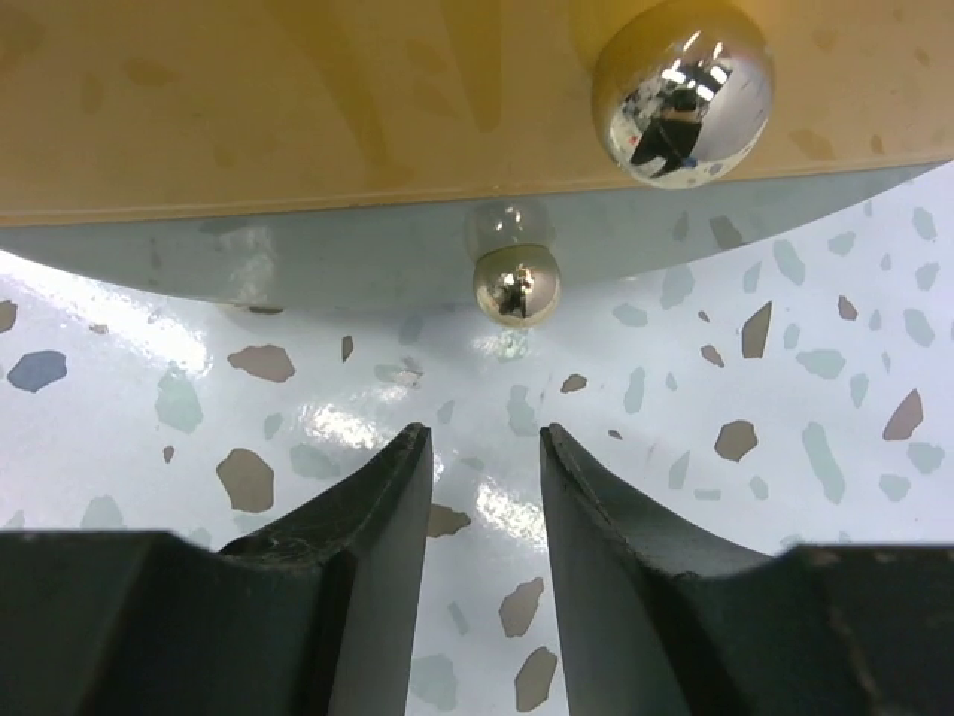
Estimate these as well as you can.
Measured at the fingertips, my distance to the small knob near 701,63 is 3.8 in.
